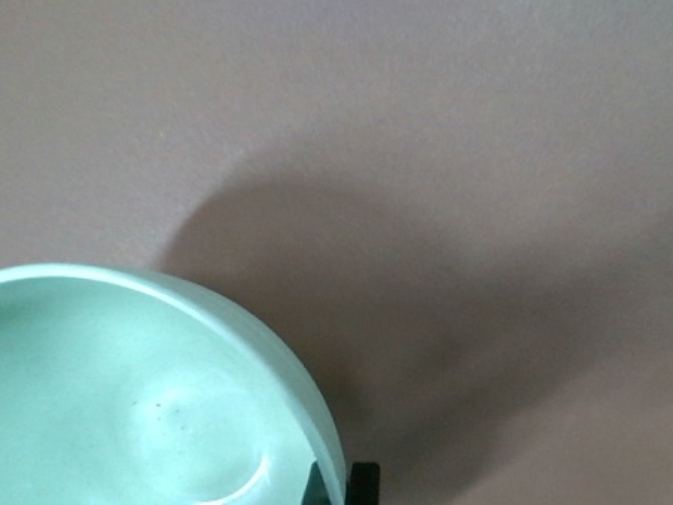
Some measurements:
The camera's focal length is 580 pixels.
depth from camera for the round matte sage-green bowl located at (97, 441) approximately 0.189 m
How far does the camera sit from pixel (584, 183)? approximately 0.168 m
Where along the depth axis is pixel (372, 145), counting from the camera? approximately 0.182 m
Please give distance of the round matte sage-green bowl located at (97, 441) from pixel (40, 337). approximately 0.042 m
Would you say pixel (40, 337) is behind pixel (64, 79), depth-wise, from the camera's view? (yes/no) no
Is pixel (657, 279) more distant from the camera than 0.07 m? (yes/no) yes
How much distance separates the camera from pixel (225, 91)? approximately 0.191 m
